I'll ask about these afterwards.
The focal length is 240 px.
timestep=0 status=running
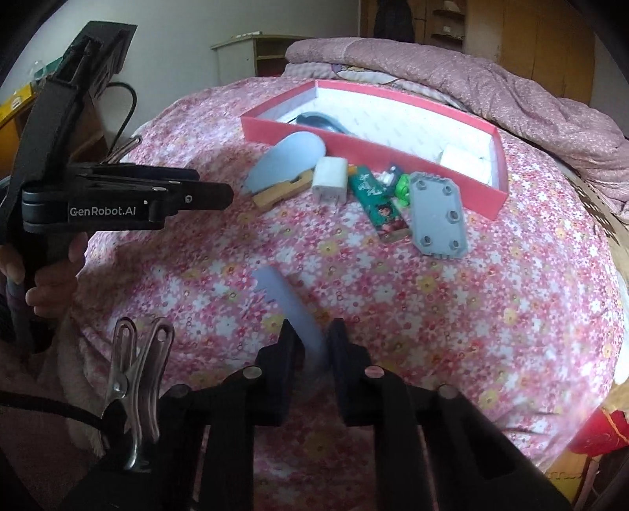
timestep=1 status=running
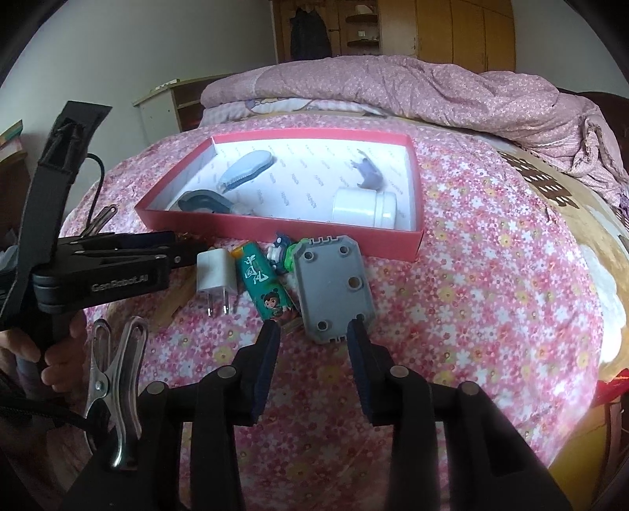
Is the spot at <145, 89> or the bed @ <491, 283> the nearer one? the bed @ <491, 283>
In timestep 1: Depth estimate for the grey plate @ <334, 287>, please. 151 mm
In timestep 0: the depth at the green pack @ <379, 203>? 168 mm
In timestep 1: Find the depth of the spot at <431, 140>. 380 mm
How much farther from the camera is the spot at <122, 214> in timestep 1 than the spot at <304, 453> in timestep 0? 178 mm
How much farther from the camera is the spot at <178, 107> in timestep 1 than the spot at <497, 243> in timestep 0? 909 mm
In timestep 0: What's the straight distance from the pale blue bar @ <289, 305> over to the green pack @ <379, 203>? 102 mm
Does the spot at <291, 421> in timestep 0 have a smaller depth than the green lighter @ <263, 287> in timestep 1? yes
